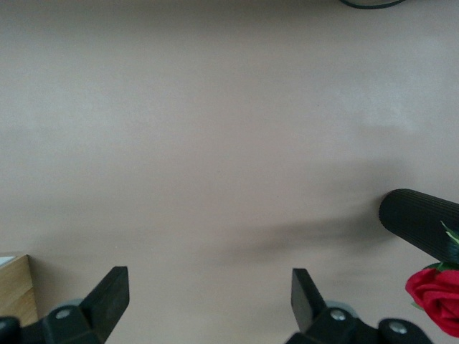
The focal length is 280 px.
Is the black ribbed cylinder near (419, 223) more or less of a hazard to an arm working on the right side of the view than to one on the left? more
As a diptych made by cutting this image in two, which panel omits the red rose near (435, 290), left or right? left
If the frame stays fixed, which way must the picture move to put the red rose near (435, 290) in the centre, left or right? left
